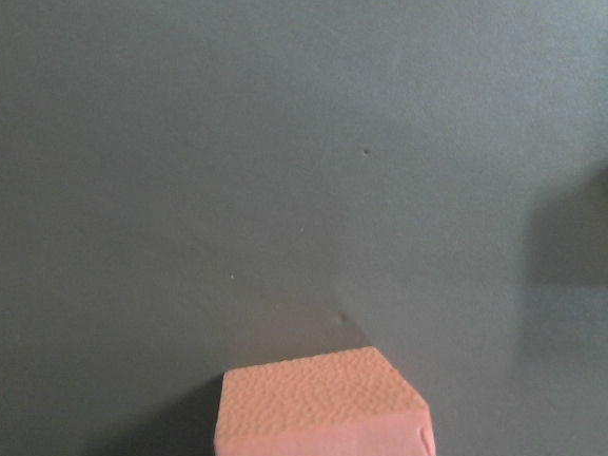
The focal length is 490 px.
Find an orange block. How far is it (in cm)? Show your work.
Location: (324, 429)
Edges: (217, 421), (431, 421)
Size in the image = 431 - 217 = 214 px
Physical size: about 6.1 cm
Distance = focal length * physical size / size in the image = 490 * 6.1 / 214 = 14.0 cm
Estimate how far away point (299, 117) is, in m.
0.186
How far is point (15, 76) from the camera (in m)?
0.180
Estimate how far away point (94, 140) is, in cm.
18.3
